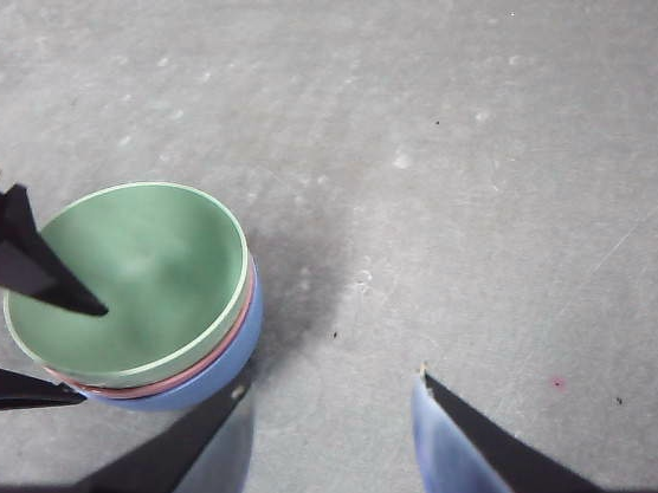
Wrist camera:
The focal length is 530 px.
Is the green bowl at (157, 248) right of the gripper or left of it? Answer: Left.
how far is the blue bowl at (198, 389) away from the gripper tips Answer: 0.231 m.
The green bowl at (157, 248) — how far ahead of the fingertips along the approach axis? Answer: 0.276 m.
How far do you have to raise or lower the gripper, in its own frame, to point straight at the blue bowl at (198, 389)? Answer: 0.116 m down.
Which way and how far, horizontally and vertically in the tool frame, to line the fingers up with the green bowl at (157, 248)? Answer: 0.135 m to the left, 0.052 m down.
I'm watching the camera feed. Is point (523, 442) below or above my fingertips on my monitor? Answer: Below.
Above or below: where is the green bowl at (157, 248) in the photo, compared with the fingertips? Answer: Above.
